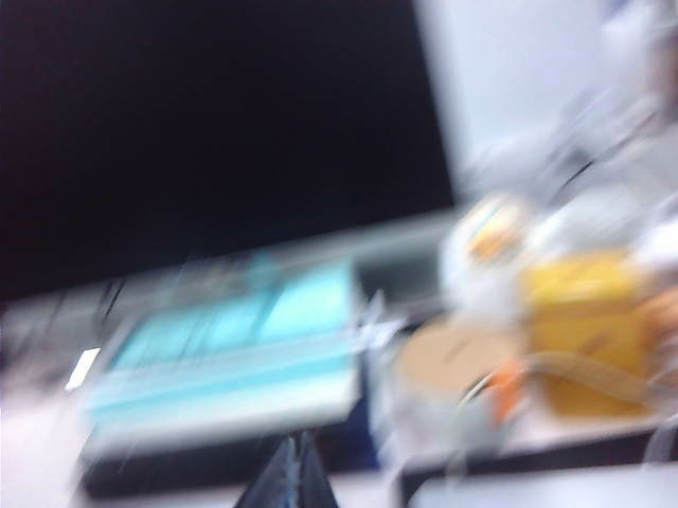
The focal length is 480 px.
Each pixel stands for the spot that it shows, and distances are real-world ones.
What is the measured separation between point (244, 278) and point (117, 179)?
0.664ft

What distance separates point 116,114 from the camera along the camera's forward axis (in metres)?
0.404

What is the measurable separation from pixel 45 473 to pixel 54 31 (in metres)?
0.442

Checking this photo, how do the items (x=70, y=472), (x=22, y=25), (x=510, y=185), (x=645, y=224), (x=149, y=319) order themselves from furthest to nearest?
(x=510, y=185) → (x=149, y=319) → (x=70, y=472) → (x=645, y=224) → (x=22, y=25)

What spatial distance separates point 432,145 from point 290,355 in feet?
0.742

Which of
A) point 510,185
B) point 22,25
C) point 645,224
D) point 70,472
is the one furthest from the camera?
point 510,185

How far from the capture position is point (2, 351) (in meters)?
0.753

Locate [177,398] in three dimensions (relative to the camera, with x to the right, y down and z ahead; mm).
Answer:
(-154, 134, 444)

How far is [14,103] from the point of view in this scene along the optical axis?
400 mm

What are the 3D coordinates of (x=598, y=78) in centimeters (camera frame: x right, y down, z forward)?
(33.7, -23.2, 64.5)

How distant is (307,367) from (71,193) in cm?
26.0

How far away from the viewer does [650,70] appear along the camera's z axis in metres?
0.608

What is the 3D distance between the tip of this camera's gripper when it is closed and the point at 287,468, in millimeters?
12

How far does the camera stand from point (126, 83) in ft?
1.296

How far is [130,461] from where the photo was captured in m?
0.438

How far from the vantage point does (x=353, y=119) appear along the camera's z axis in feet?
1.335

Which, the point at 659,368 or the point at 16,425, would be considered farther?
the point at 16,425

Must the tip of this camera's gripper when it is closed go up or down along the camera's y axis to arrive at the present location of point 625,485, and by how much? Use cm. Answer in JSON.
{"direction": "down", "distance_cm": 12.2}

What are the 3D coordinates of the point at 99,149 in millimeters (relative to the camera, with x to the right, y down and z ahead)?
(-210, -88, 413)

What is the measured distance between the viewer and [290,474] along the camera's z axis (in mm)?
83

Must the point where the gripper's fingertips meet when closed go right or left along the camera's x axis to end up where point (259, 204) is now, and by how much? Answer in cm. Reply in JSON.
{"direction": "left", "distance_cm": 6.9}

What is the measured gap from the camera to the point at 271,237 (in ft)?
1.467

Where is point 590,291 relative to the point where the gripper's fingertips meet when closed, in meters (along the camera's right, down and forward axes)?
(0.193, -0.008, 0.268)

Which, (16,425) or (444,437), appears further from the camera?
(16,425)

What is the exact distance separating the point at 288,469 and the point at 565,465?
367 mm

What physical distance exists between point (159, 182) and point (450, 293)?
0.293 metres
